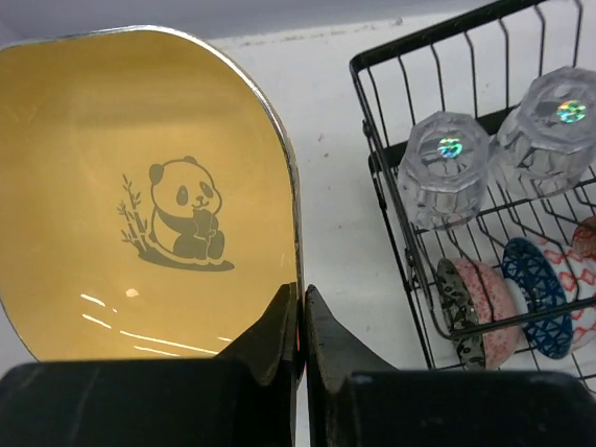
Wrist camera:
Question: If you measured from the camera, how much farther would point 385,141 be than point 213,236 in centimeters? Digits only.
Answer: 36.7

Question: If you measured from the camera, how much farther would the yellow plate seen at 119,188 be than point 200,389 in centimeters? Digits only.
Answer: 14.9

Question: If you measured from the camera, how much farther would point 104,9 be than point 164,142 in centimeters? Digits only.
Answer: 52.7

